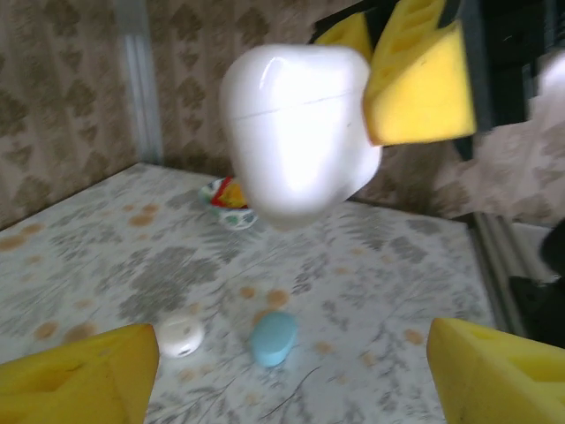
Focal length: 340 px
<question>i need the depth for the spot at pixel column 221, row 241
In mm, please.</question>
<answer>531</answer>
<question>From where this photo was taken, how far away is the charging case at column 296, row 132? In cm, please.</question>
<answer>7.6</answer>
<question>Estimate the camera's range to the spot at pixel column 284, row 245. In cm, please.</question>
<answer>53.3</answer>
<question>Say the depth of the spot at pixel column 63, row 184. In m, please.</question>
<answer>0.632</answer>
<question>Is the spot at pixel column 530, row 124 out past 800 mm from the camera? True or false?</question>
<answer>false</answer>
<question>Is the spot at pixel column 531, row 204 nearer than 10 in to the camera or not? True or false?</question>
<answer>false</answer>
